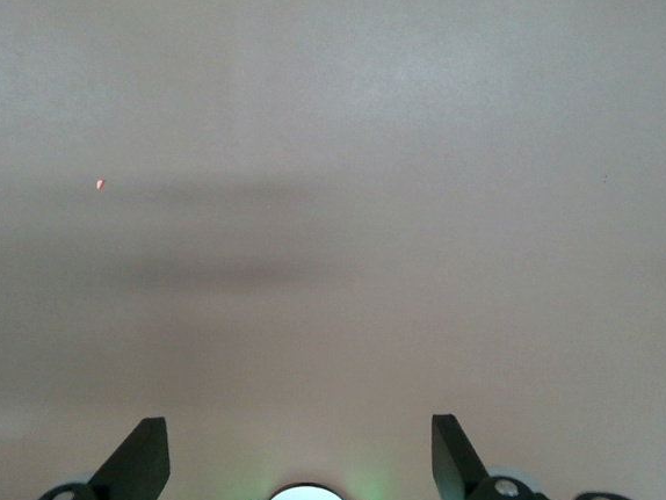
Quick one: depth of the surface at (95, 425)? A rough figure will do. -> ~69 centimetres
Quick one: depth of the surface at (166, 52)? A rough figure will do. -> ~54 centimetres
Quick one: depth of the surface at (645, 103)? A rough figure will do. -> ~55 centimetres
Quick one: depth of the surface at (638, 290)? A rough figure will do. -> ~61 centimetres
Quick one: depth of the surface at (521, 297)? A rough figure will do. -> ~62 centimetres
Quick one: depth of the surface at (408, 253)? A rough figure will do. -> ~60 centimetres
